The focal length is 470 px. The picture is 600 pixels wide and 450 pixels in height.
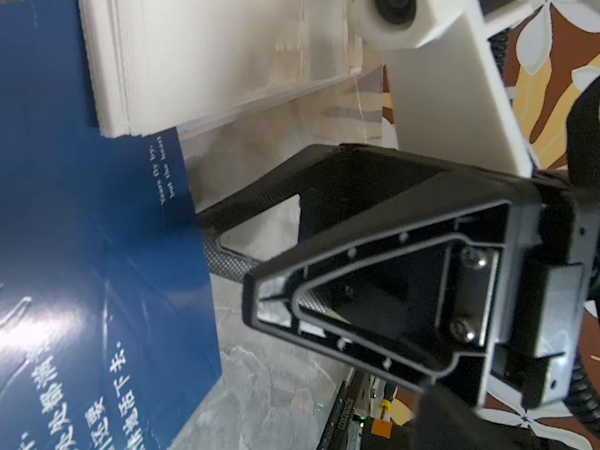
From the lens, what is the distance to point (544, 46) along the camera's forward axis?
2.028 feet

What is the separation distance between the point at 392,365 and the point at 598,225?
0.249ft

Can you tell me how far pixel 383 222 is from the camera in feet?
0.469

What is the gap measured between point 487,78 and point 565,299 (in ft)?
0.215

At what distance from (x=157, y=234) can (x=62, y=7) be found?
75mm

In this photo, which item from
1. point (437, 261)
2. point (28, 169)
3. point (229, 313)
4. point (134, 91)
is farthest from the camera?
point (229, 313)

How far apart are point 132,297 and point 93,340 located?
19mm

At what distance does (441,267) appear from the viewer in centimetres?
15.7

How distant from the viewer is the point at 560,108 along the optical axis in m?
0.631

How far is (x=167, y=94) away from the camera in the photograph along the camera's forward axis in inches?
5.34

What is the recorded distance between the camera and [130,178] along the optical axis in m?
0.132

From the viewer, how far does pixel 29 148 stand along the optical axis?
9.6 cm

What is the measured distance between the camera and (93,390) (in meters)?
0.131

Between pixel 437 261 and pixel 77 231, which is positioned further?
pixel 437 261

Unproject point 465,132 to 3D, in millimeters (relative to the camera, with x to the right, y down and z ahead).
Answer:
(54, -31, 175)

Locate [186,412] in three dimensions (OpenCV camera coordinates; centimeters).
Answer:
(-4.5, 6.8, 18.7)

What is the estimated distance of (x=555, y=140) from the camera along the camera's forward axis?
0.642 meters

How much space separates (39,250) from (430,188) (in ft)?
0.377

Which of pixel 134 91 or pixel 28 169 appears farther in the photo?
pixel 134 91

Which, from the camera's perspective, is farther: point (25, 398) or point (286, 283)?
point (286, 283)

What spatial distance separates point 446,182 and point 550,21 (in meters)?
0.554

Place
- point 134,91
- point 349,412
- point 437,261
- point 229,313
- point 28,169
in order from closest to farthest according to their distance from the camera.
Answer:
point 28,169
point 134,91
point 437,261
point 229,313
point 349,412

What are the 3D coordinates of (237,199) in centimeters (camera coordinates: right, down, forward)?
(-2.4, -0.9, 17.3)
